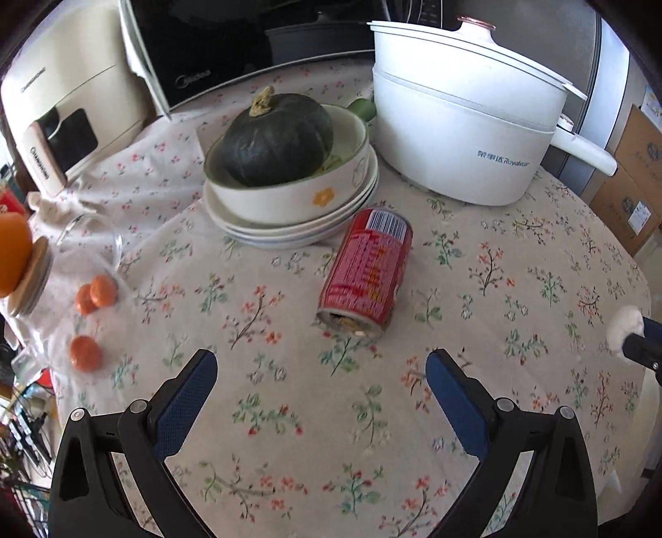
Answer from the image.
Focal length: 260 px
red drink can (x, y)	(365,269)
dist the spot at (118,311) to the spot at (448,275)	33.7 centimetres
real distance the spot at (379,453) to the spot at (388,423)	2.2 centimetres
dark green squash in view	yep
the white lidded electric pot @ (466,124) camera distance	15.8 centimetres
